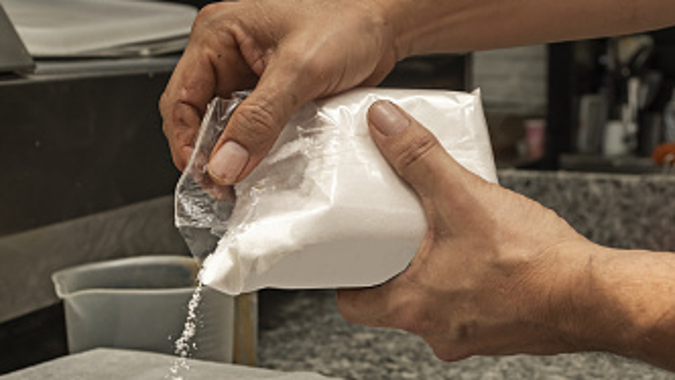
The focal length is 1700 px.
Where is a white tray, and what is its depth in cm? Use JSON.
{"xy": [92, 23], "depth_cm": 153.8}
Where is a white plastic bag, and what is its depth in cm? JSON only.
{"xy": [324, 196], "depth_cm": 109.3}
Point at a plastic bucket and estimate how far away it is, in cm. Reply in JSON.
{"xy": [143, 307], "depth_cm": 131.6}
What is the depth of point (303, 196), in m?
1.099
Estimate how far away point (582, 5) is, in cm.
130.0
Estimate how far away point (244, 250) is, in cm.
109.5
